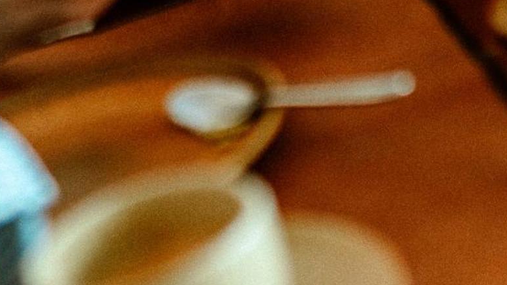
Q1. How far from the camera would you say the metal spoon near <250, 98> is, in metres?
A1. Approximately 0.703 metres.

